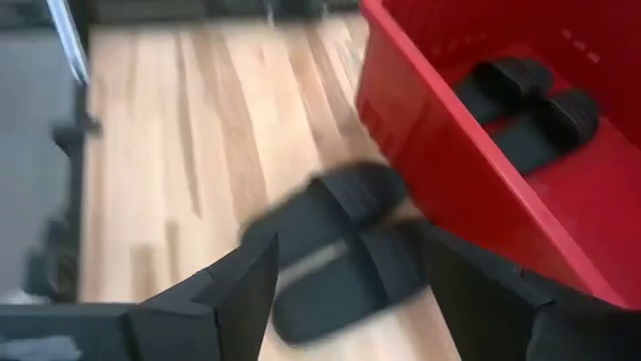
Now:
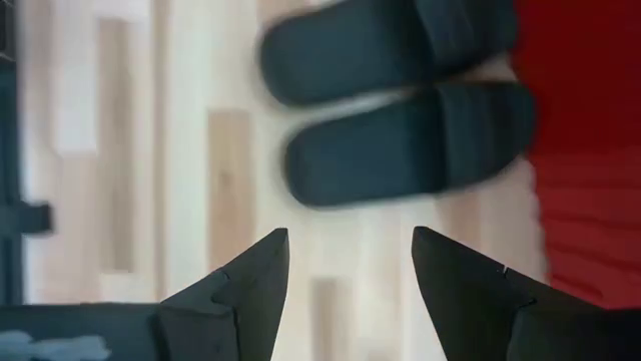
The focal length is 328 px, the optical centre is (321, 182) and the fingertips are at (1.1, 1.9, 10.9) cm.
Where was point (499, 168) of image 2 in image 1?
[424, 278]
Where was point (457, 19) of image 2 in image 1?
[358, 190]
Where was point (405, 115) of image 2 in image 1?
[348, 260]
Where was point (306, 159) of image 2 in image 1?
[292, 306]
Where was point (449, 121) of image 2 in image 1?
[376, 256]
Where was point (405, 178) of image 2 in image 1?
[362, 301]
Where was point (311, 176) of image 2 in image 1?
[296, 320]
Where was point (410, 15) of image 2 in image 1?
[329, 197]
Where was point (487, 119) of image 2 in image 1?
[402, 248]
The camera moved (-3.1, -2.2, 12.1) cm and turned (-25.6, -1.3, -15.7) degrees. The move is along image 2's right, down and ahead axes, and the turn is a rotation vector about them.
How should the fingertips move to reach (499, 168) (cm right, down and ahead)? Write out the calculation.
Match in image 1: (424, 278)
Lens distortion: small
Corrected for the turn = (424, 278) rotated by (25.6, 1.3, 15.7) degrees = (418, 155)
Shift in x = 418 − 499 = -81 px
Pixels from centre = 418 − 321 = 97 px
Depth = (focal length × move right − pixels from centre × move ahead) / shift = (328 × (-3.1) − 97 × 12.1) / (-81) = (-1016.8 − 1173.7) / (-81) = -2190.5 / (-81) = 27.0 cm
Right of the camera ≈ 14.8 cm
Down from the camera ≈ -1.1 cm
From the fingertips = (right, down, depth) − fingertips = (14.8, -1.1, 27.0) − (1.1, 1.9, 10.9) = (13.7, -3.0, 16.1) cm
Would closing now pinch that exact spot? no
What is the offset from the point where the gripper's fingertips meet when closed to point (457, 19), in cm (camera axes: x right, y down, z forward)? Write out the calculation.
Match in image 1: (358, 190)
Lens distortion: small
Corrected for the turn = (358, 190) rotated by (25.6, 1.3, 15.7) degrees = (387, 49)
Shift in x = 387 − 457 = -70 px
Pixels from centre = 387 − 321 = 66 px
Depth = (focal length × move right − pixels from centre × move ahead) / shift = (328 × (-3.1) − 66 × 12.1) / (-70) = (-1016.8 − 798.6) / (-70) = -1815.4 / (-70) = 25.9 cm
Right of the camera ≈ 10.9 cm
Down from the camera ≈ -13.0 cm
From the fingertips = (right, down, depth) − fingertips = (10.9, -13.0, 25.9) − (1.1, 1.9, 10.9) = (9.8, -14.9, 15.0) cm
Would closing now pinch that exact spot? no
